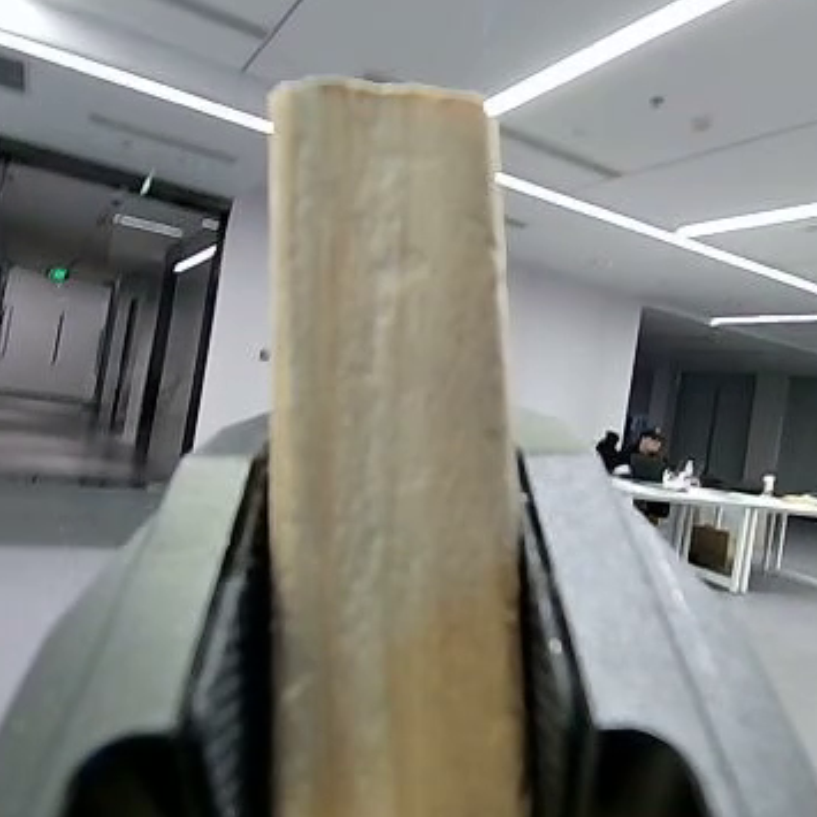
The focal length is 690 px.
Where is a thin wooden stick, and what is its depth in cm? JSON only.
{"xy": [392, 489], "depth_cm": 6.5}
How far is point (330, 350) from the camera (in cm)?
6.7
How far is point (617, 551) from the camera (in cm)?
6.3
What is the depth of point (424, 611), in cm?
6.4
